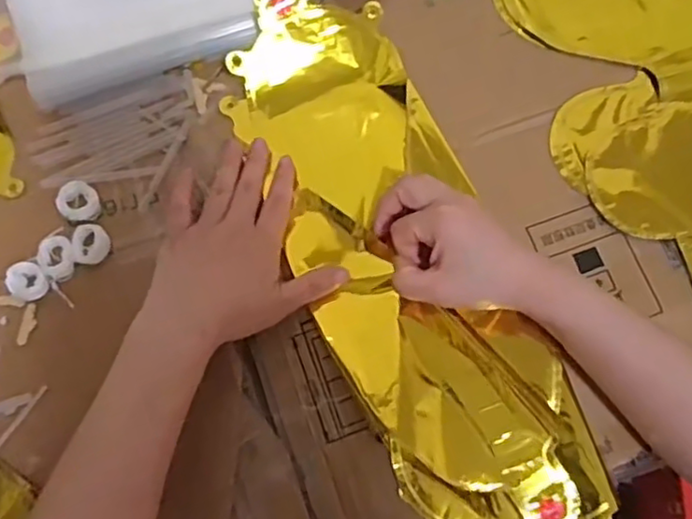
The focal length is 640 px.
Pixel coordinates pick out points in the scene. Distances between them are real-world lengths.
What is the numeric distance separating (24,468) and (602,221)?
41.3 cm

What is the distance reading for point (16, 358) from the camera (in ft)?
1.420

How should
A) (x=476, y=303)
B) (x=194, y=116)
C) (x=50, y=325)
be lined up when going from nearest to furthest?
(x=476, y=303), (x=50, y=325), (x=194, y=116)

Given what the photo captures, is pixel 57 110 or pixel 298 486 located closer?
pixel 298 486

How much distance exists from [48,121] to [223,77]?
0.425 feet

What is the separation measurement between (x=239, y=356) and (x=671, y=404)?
27.2cm

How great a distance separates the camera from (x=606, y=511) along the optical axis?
393 mm

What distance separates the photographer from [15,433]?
1.376 feet

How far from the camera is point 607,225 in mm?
444

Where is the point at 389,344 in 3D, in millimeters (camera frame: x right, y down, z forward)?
(29, 55, 413)

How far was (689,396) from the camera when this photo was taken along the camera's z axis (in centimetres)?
36.2

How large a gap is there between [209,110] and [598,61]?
11.87 inches

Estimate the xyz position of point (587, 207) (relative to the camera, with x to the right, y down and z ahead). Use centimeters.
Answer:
(17.5, -3.8, 44.9)

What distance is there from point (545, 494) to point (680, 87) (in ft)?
1.046

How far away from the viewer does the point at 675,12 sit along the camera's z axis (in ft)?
1.579

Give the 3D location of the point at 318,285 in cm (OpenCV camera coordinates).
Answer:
(-1.7, 1.7, 42.0)

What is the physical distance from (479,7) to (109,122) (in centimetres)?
30.0

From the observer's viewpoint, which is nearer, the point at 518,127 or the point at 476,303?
the point at 476,303

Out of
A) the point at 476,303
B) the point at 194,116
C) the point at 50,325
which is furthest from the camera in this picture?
the point at 194,116

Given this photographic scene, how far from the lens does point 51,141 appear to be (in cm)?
48.2

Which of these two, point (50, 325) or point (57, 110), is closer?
point (50, 325)

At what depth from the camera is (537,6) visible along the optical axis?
0.509m

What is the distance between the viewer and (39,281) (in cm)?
44.3
